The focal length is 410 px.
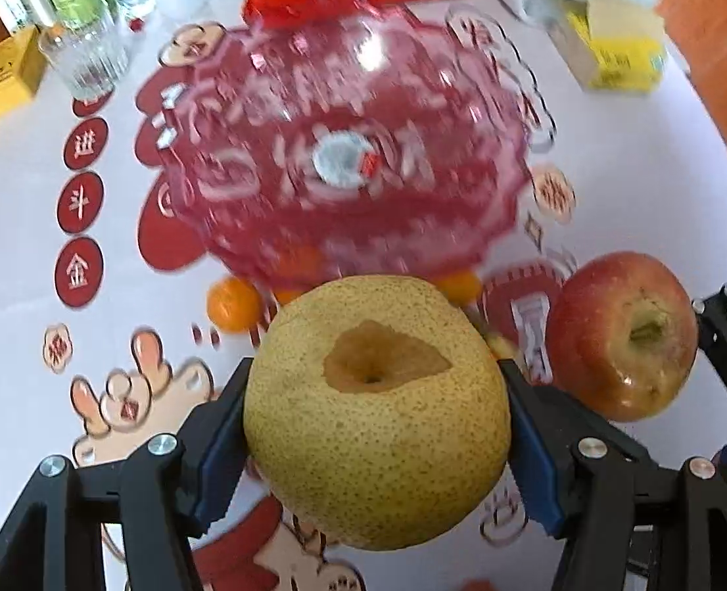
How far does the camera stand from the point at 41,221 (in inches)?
11.33

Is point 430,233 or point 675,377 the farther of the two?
point 430,233

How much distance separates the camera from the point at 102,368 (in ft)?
0.89

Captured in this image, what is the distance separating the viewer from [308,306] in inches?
3.86

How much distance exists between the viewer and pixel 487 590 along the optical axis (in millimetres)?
260

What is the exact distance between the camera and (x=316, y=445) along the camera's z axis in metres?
0.07

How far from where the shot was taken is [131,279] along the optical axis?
0.29 metres

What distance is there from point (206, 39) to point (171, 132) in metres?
0.20

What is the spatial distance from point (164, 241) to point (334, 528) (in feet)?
0.94

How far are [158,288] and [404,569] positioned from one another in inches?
11.44

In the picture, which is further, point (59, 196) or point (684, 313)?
point (59, 196)

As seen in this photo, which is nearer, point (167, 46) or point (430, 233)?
point (430, 233)

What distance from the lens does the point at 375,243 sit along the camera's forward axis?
0.940 feet

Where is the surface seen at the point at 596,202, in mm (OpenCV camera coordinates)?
(234, -90, 350)

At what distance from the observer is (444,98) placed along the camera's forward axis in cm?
31.8

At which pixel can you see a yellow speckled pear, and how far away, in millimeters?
(375, 410), 76 millimeters

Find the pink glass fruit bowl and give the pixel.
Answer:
(349, 147)

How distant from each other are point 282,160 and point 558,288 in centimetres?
26.2

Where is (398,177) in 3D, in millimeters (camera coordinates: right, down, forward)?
(30, -99, 330)
